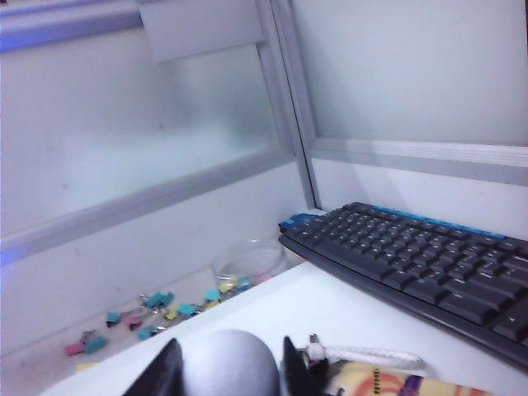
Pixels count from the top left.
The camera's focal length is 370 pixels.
How far is the black keyboard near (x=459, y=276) in front of your fingers, counting only the direction they point? Roughly is fine. About 7 inches.
What side-to-side motion aligns the claw with the black keyboard? Roughly is fine. Right 7 inches.
